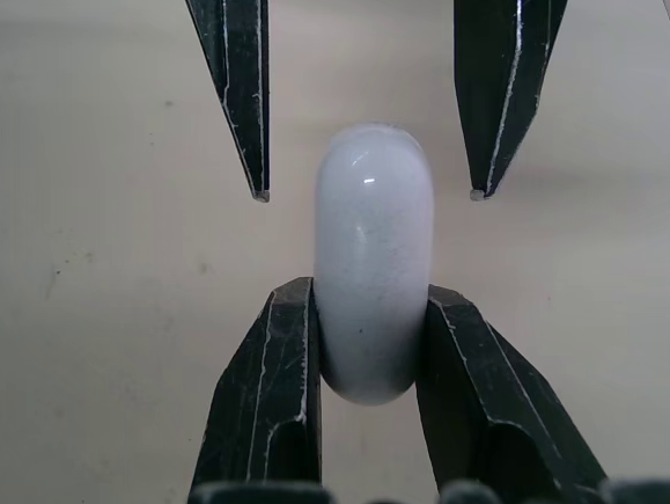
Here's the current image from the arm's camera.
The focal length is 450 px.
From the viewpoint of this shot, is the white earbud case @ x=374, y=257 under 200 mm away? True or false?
True.
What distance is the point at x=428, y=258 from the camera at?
Looks like 81 mm.
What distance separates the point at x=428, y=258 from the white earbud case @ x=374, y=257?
Roughly 12 mm.
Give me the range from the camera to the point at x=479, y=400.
It's roughly 62 mm from the lens.
